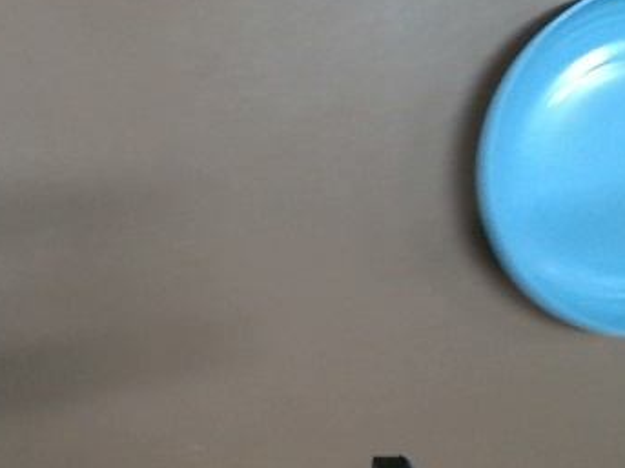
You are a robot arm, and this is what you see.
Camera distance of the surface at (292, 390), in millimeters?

About 426 mm.

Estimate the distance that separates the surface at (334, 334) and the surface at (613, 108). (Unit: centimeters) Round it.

My estimate is 20 cm.

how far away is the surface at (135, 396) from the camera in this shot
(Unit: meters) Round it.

Its depth is about 0.41 m.

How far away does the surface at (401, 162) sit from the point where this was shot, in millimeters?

Looks like 413 mm.

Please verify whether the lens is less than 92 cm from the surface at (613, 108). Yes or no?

yes

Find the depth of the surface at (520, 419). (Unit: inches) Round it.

I'd estimate 18 in.

